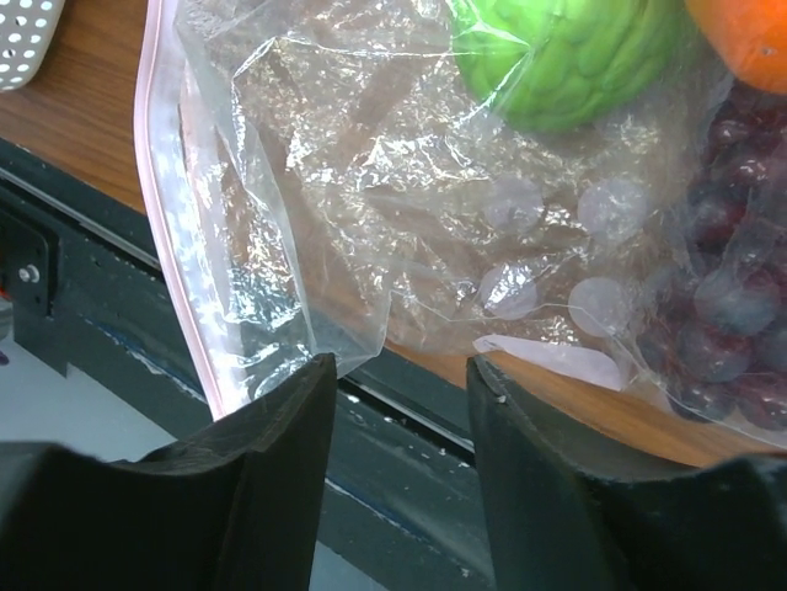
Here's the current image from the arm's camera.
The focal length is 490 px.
Swinging the camera right or left: which one points it more away from the orange fruit located at (x=747, y=30)?
Left
Should I tell a person facing the camera to turn to their left from the orange fruit located at (x=747, y=30) to find the knobbly green fruit located at (x=550, y=64)?
No
If someone crossed the knobbly green fruit located at (x=550, y=64) over to the gripper's opposite side, would it move left or right as seen by the camera?
Left
